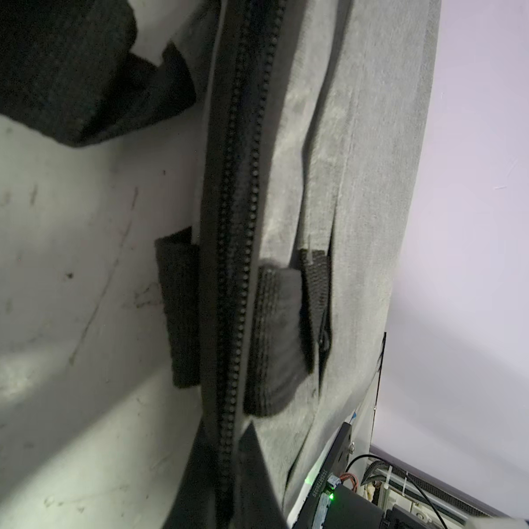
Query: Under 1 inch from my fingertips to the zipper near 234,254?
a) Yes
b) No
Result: b
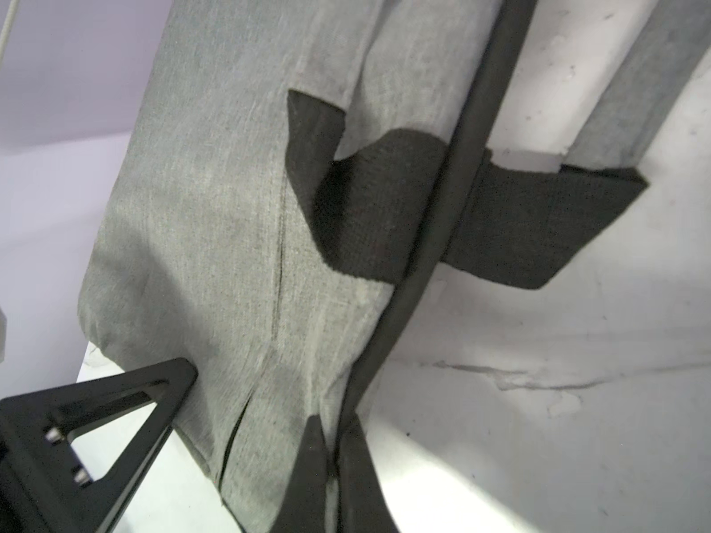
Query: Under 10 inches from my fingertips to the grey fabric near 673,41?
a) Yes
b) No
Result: a
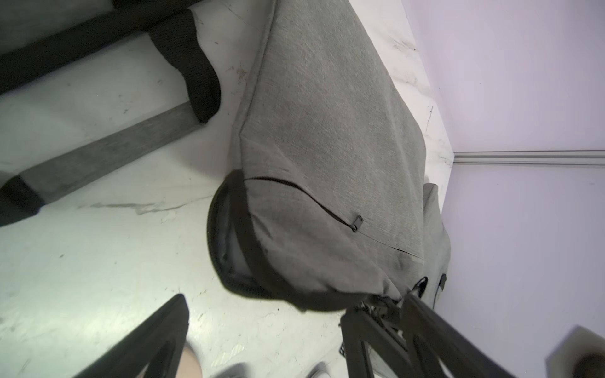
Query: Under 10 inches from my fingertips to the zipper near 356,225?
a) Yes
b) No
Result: a
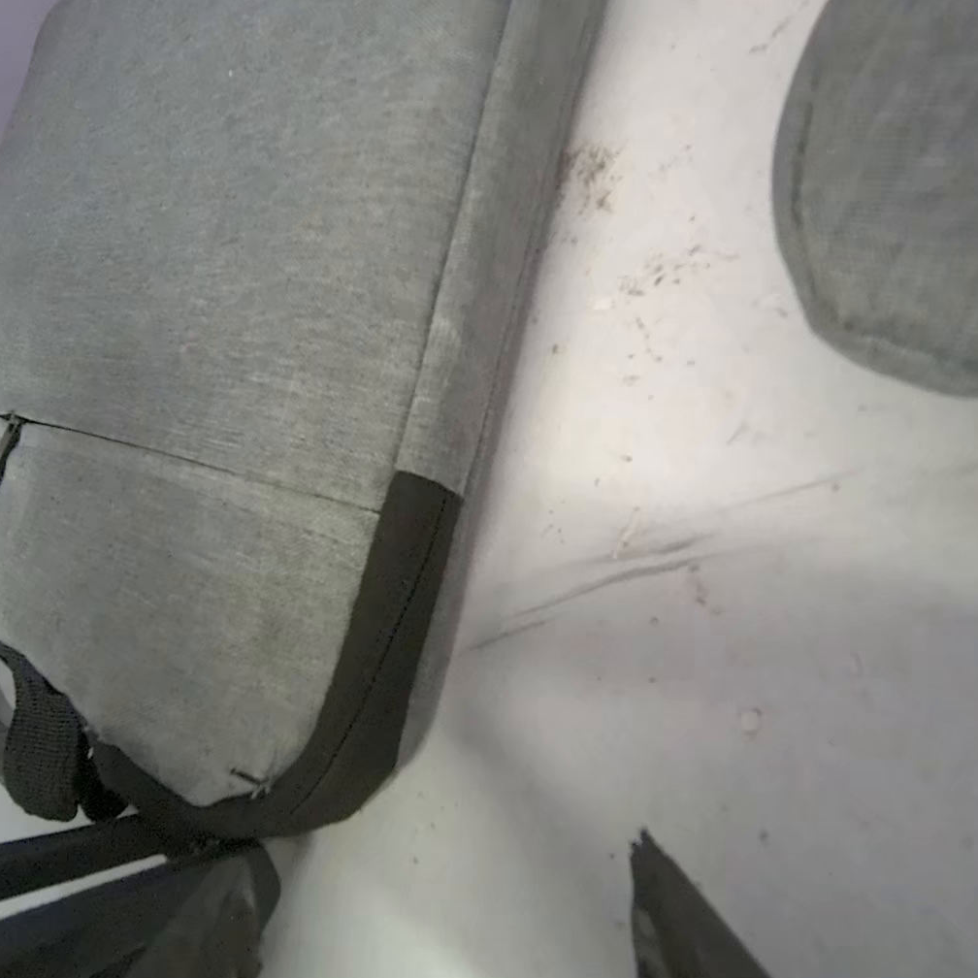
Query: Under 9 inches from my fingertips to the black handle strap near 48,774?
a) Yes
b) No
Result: a
